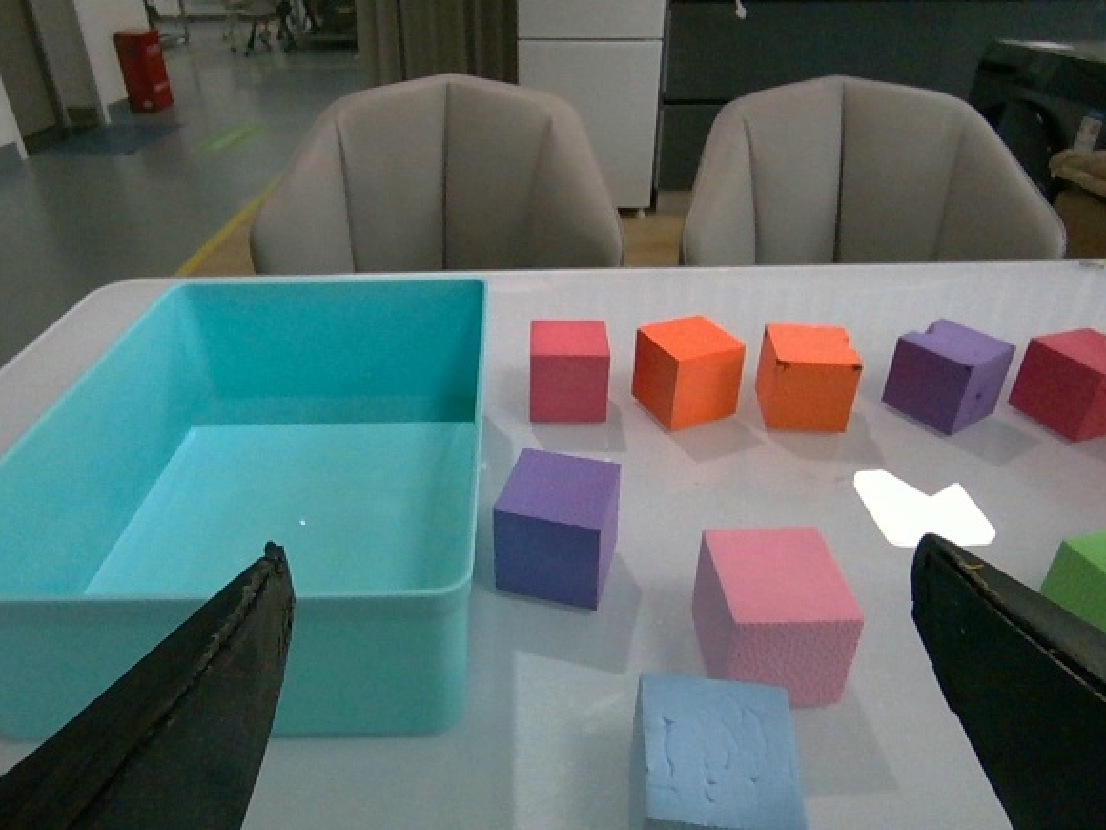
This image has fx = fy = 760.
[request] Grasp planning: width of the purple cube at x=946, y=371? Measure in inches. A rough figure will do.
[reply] 3 in
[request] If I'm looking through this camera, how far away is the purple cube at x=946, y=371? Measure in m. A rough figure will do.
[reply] 0.54 m
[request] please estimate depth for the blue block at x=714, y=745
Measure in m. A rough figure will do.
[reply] 0.28 m
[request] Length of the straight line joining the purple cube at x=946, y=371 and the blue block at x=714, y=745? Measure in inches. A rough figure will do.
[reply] 15 in
